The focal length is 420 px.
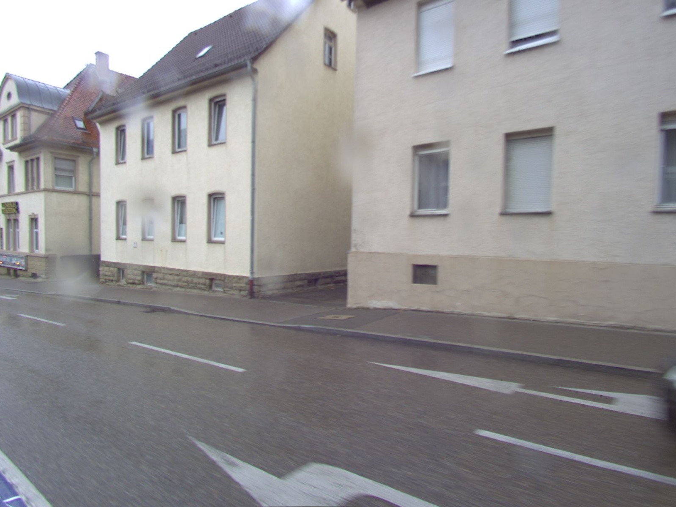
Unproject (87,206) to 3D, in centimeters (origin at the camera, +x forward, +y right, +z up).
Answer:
(2378, -1468, 268)

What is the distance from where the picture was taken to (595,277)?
293 inches

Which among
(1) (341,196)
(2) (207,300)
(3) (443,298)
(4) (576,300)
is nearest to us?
(4) (576,300)

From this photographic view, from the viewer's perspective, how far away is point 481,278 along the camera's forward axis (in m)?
8.54

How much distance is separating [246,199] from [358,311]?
16.6 ft

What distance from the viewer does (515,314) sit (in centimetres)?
819

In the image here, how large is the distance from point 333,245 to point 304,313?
5.84 meters

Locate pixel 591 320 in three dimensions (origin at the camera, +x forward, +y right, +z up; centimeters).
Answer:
(749, 431, -112)

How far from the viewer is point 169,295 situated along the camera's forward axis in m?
14.1

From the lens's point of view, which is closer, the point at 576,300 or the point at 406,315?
the point at 576,300

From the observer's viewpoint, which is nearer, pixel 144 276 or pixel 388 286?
pixel 388 286

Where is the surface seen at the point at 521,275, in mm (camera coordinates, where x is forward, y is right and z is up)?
(8120, 3414, -397)

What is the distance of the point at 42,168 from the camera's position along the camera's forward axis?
22.1m

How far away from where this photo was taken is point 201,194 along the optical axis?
13.8 meters

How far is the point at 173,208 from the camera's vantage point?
14938 millimetres

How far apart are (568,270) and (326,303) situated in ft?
19.0

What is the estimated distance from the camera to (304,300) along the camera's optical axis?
12.6 metres

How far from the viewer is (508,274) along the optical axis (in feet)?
27.0

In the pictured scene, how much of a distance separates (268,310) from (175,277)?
5.85 m

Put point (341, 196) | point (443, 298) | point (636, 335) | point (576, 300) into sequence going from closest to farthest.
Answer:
point (636, 335), point (576, 300), point (443, 298), point (341, 196)

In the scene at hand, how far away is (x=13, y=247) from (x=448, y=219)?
91.5 ft

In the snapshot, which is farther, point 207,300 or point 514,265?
point 207,300

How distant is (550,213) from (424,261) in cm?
255
